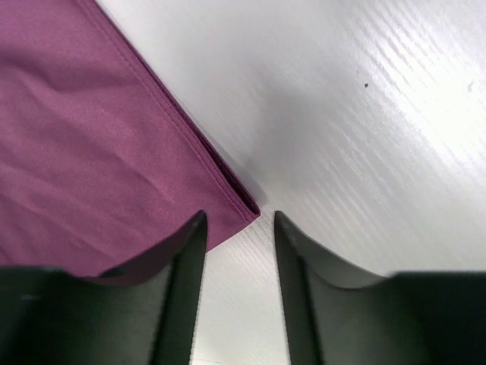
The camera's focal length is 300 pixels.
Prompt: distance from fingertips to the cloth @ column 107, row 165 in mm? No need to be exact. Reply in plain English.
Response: About 102 millimeters.

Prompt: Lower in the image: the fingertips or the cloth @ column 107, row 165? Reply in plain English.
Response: In the image, the fingertips appear lower than the cloth @ column 107, row 165.

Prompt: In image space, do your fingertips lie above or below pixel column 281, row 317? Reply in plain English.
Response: In the shot, the fingertips are above pixel column 281, row 317.

